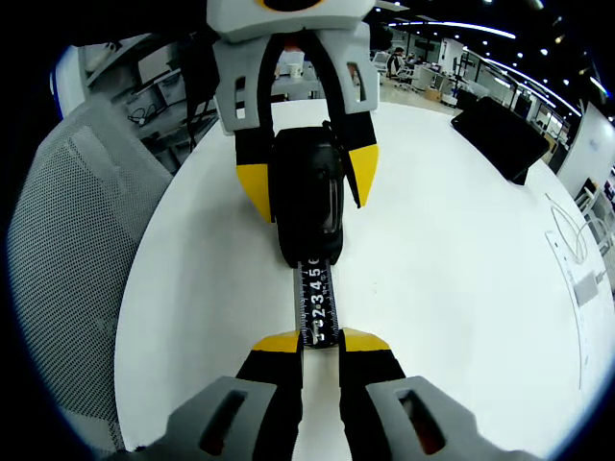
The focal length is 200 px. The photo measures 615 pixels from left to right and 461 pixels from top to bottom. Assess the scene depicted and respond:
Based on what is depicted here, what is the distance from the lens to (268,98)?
4.25 inches

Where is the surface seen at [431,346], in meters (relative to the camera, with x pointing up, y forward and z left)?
(-0.080, 0.115, -0.085)

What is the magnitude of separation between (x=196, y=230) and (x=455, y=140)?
1.537 feet

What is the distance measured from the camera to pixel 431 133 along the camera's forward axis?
0.317 m

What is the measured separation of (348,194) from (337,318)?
0.125 metres

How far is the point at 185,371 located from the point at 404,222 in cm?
22.8

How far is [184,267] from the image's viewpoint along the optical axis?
0.514 feet

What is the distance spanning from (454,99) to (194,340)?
201.15 inches

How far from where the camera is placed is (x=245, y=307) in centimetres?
13.8

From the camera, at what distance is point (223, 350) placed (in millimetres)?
117

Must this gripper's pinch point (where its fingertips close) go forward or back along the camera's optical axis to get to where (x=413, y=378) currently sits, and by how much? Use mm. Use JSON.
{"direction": "back", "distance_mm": 72}

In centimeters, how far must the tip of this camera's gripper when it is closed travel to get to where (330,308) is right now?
1.6

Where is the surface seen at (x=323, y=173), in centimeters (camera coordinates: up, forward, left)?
(3.5, 11.1, -0.5)

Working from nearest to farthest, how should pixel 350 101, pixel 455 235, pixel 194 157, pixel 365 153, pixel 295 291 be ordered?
pixel 350 101, pixel 365 153, pixel 295 291, pixel 455 235, pixel 194 157

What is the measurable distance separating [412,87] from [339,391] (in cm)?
544.3

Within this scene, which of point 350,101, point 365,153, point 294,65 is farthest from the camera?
point 294,65

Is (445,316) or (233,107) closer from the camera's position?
(233,107)

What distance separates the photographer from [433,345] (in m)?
0.115

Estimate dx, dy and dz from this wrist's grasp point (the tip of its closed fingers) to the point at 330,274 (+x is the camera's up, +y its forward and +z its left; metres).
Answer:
(0.035, 0.014, -0.007)

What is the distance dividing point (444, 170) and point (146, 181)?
42.9 cm

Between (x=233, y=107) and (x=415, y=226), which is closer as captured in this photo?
(x=233, y=107)

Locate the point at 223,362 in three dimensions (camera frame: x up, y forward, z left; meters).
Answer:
(-0.088, 0.112, 0.064)

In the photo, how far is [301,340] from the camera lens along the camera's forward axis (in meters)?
0.096

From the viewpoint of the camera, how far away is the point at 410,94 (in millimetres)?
3159

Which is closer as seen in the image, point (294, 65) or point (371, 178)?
point (371, 178)

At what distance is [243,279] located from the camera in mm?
151

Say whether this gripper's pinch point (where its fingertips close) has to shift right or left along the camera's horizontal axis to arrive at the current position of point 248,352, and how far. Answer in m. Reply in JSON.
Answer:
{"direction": "left", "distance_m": 0.049}
